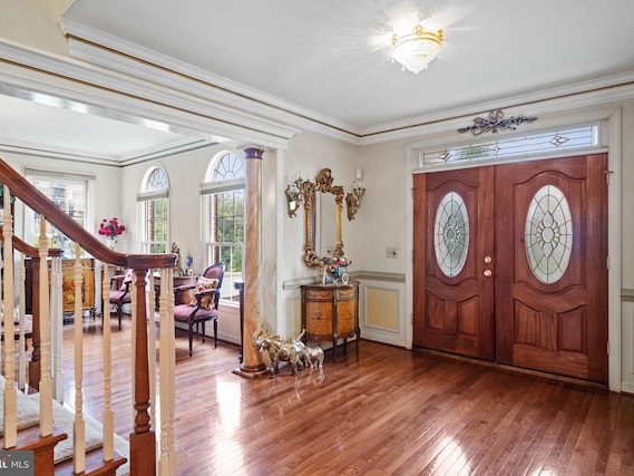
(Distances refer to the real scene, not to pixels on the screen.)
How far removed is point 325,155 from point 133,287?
3390mm

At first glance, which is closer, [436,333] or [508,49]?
[508,49]

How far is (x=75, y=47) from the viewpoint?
2.57 metres

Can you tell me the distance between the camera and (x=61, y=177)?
251 inches

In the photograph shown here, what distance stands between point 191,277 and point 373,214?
2.69 m

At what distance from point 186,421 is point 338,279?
2.27 m

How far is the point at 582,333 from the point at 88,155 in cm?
742

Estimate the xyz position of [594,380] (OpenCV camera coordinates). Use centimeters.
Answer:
(256, 132, 364)

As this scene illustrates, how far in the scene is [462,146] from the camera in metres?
4.40

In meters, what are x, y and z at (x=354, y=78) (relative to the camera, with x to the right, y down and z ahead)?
(0.33, -1.41, 3.46)

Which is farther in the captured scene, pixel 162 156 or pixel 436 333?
pixel 162 156

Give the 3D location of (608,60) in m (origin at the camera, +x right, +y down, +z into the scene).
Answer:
(2.33, -1.41, 3.14)

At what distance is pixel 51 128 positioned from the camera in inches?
203

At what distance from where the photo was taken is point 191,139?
18.6 ft

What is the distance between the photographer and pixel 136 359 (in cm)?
170

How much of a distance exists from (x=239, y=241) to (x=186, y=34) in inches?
118

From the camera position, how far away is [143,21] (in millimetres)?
2506

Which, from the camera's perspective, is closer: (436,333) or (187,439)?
(187,439)

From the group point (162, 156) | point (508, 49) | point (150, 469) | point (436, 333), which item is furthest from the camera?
point (162, 156)

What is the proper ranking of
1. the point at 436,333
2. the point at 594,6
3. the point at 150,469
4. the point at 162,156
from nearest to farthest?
the point at 150,469 → the point at 594,6 → the point at 436,333 → the point at 162,156

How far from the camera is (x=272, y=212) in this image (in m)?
4.04

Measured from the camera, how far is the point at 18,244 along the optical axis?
2.28m

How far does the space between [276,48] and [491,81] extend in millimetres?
2007
